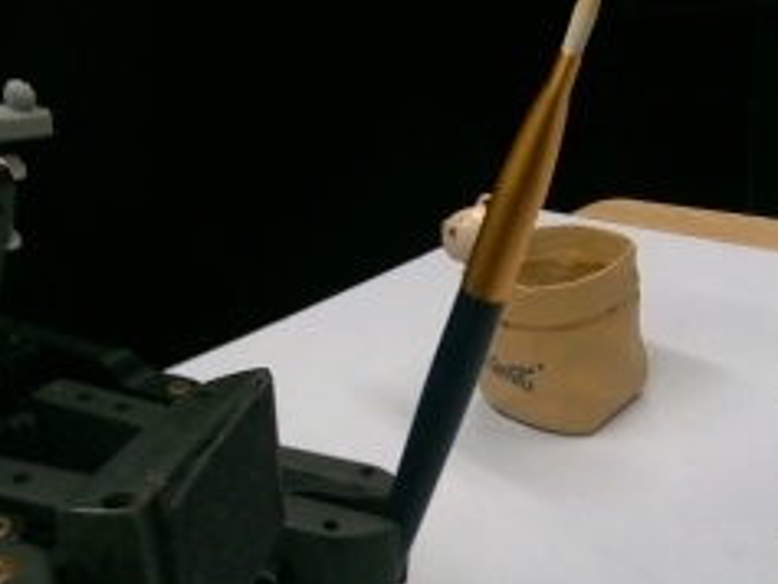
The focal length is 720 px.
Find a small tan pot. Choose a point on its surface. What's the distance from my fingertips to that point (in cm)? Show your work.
Where the fingertips would meet: pixel (527, 428), depth ~ 11.2 cm
Small tan pot: pixel (562, 378), depth ~ 31.3 cm
Forward = object depth - fingertip depth = 31.3 - 11.2 = 20.1 cm
Right of the fingertips ~ 3.1 cm
Down from the fingertips ~ -1.0 cm
Straight-line distance = sqrt(forward**2 + right**2 + down**2) = sqrt(20.1**2 + 3.1**2 + (-1.0)**2) = 20.4 cm
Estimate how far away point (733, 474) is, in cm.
28.4
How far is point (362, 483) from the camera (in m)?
0.139
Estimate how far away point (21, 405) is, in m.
0.159
